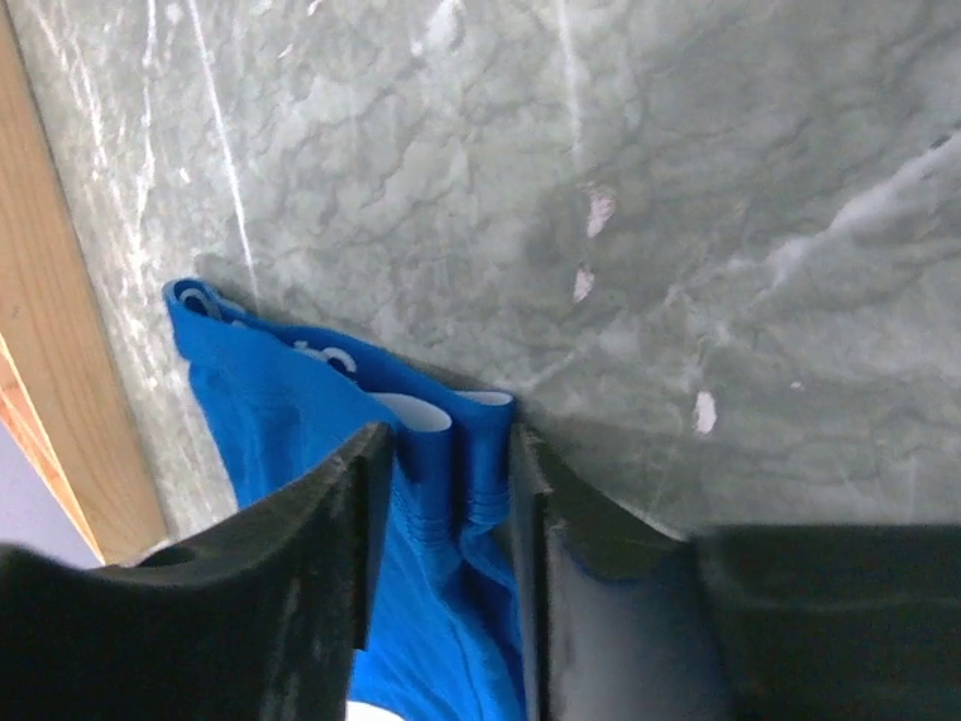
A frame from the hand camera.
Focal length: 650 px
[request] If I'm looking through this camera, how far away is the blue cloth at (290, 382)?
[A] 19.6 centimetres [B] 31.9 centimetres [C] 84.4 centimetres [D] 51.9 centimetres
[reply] A
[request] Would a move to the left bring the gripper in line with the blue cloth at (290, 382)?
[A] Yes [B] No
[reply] A
